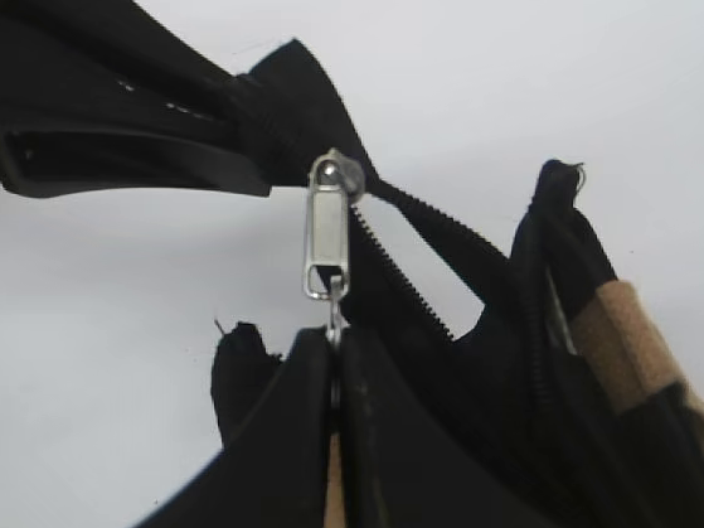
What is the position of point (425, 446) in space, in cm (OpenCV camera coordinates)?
(0.9, 2.3, 8.0)

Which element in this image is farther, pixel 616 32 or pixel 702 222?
pixel 616 32

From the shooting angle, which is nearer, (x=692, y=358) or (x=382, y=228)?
(x=692, y=358)

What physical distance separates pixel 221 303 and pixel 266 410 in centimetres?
27.5

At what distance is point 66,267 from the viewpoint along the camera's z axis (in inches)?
15.07

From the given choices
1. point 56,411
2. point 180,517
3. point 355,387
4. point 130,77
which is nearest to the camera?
point 180,517

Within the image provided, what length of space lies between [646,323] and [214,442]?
0.244m

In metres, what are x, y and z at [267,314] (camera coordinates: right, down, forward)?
(-0.047, 0.028, 0.347)

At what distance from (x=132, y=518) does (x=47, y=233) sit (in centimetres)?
19.1

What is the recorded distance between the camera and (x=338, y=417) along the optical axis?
11.1cm

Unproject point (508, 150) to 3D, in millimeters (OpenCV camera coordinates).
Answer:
(93, -68, 370)

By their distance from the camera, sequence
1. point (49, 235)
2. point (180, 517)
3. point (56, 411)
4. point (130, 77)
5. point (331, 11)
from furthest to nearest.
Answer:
point (331, 11), point (49, 235), point (56, 411), point (130, 77), point (180, 517)

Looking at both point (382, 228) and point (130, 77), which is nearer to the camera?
point (130, 77)

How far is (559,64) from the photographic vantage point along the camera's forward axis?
15.50 inches

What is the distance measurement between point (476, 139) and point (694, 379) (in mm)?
176

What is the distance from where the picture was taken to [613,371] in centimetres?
13.4

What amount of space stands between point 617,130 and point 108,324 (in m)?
0.318

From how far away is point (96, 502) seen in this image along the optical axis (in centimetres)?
31.4

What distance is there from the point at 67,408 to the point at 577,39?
0.380 m

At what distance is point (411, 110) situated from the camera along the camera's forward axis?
396 mm

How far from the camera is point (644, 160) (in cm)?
35.4

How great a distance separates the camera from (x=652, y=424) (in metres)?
0.127

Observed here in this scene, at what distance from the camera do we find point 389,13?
43.9 centimetres
